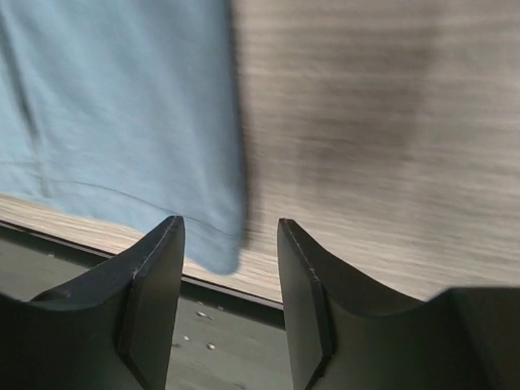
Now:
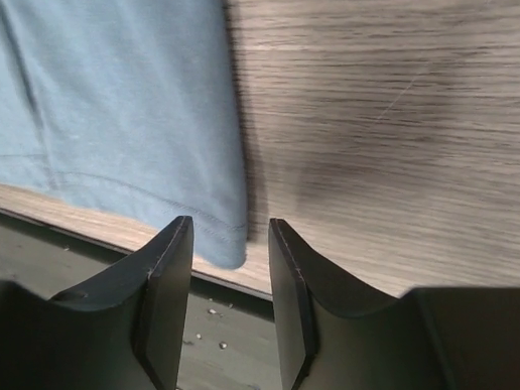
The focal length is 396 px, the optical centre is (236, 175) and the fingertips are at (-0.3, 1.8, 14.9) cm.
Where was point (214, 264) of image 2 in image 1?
[209, 270]
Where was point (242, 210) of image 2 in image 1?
[239, 219]
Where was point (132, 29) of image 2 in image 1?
[140, 50]
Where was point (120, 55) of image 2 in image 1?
[126, 73]
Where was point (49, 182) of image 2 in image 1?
[40, 190]
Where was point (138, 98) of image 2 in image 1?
[141, 114]
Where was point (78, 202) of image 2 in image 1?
[70, 210]
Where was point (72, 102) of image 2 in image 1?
[71, 114]
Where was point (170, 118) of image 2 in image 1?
[172, 133]
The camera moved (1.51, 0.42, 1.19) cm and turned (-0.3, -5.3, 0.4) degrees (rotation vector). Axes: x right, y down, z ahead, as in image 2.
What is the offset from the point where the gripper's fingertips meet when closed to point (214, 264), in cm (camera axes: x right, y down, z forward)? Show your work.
Match in image 1: (209, 270)
Lens distortion: small
Without the rotation = (209, 270) rotated by (0.3, 5.3, -0.4) degrees = (246, 268)
Parallax in x = 246 - 214 = 32 px
Pixels from centre = 246 - 236 = 10 px
Depth = (focal length * move right - pixels from centre * move ahead) / parallax = (396 * 1.51 - 10 * 1.19) / 32 = (597.96 - 11.9) / 32 = 586.06 / 32 = 18.3 cm
Right of the camera = (x - centre x) * depth / focal length = (214 - 236) * 18.3 / 396 = -1.0 cm
Down from the camera = (y - centre y) * depth / focal length = (264 - 175) * 18.3 / 396 = 4.1 cm
Offset = (right, down, depth) - fingertips = (-1.0, 4.1, 18.3) - (-0.3, 1.8, 14.9) = (-0.7, 2.3, 3.4) cm
Between the fingers? no
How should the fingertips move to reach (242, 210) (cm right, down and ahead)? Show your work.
Match in image 1: (239, 219)
Lens distortion: small
Without the rotation = (239, 219) rotated by (0.3, 5.3, -0.4) degrees = (276, 217)
Parallax in x = 276 - 242 = 34 px
Pixels from centre = 276 - 236 = 40 px
Depth = (focal length * move right - pixels from centre * move ahead) / parallax = (396 * 1.51 - 40 * 1.19) / 34 = (597.96 - 47.6) / 34 = 550.36 / 34 = 16.2 cm
Right of the camera = (x - centre x) * depth / focal length = (242 - 236) * 16.2 / 396 = 0.2 cm
Down from the camera = (y - centre y) * depth / focal length = (210 - 175) * 16.2 / 396 = 1.4 cm
Offset = (right, down, depth) - fingertips = (0.2, 1.4, 16.2) - (-0.3, 1.8, 14.9) = (0.5, -0.4, 1.3) cm
Between the fingers? maybe
